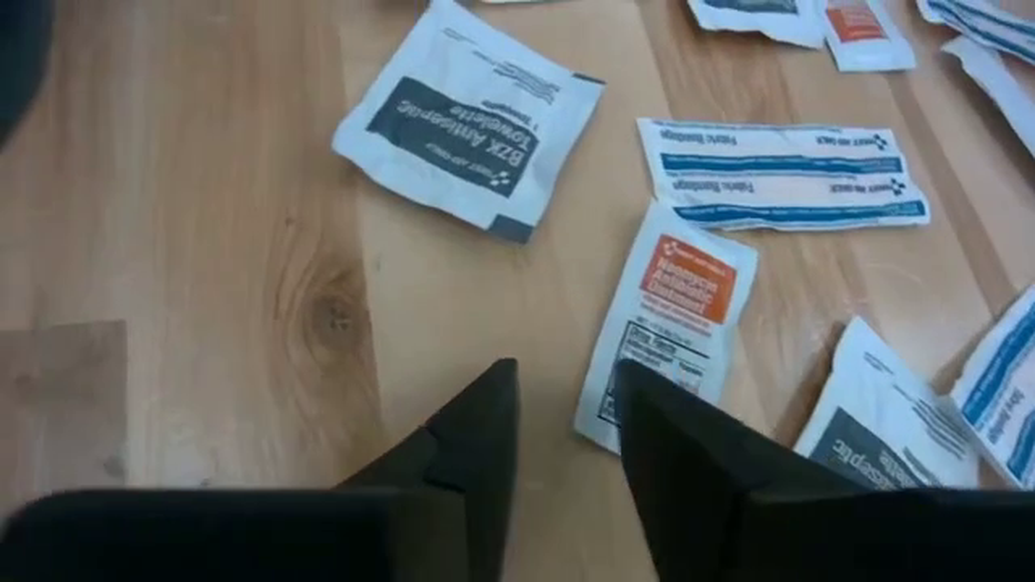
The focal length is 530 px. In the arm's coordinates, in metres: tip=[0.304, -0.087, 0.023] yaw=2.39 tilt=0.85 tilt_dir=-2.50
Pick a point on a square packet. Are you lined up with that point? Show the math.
Square packet: pixel (471, 117)
Spot straight below the gripper: (562, 394)
Offset right in the image ~ -0.025 m
Offset up in the image ~ 0.062 m
Image right, in the arm's axes = (cos(yaw), sin(yaw)) = (cos(2.39), sin(2.39)) = (-0.731, 0.683)
Image up, in the arm's axes = (-sin(yaw), cos(yaw)) = (-0.683, -0.731)
Move = offset right * image right + offset up * image up = -0.025 * (-0.731, 0.683) + 0.062 * (-0.683, -0.731) = (-0.024, -0.062) m
Target = tip + move = (0.304, -0.087) + (-0.024, -0.062) = (0.280, -0.149) m
Length of the move = sqrt((-0.024)**2 + (-0.062)**2) = 0.066 m
Lined up (within 0.02 m)? 0.066 >= 0.02, so no
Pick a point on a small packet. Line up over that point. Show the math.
Small packet: pixel (671, 316)
Spot straight below the gripper: (562, 394)
Offset right in the image ~ 0.028 m
Offset up in the image ~ 0.020 m
Image right, in the arm's axes = (cos(yaw), sin(yaw)) = (cos(2.39), sin(2.39)) = (-0.731, 0.683)
Image up, in the arm's axes = (-sin(yaw), cos(yaw)) = (-0.683, -0.731)
Move = offset right * image right + offset up * image up = 0.028 * (-0.731, 0.683) + 0.020 * (-0.683, -0.731) = (-0.034, 0.005) m
Target = tip + move = (0.304, -0.087) + (-0.034, 0.005) = (0.270, -0.082) m
Length of the move = sqrt((-0.034)**2 + 0.005**2) = 0.034 m
Lined up before the move (within 0.02 m)? 0.034 >= 0.02, so no
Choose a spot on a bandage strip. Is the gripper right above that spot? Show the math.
Bandage strip: pixel (785, 168)
Spot straight below the gripper: (562, 394)
Offset right in the image ~ 0.066 m
Offset up in the image ~ 0.067 m
Image right, in the arm's axes = (cos(yaw), sin(yaw)) = (cos(2.39), sin(2.39)) = (-0.731, 0.683)
Image up, in the arm's axes = (-sin(yaw), cos(yaw)) = (-0.683, -0.731)
Move = offset right * image right + offset up * image up = 0.066 * (-0.731, 0.683) + 0.067 * (-0.683, -0.731) = (-0.094, -0.004) m
Target = tip + move = (0.304, -0.087) + (-0.094, -0.004) = (0.210, -0.091) m
Length of the move = sqrt((-0.094)**2 + (-0.004)**2) = 0.094 m
Lined up (within 0.02 m)? 0.094 >= 0.02, so no
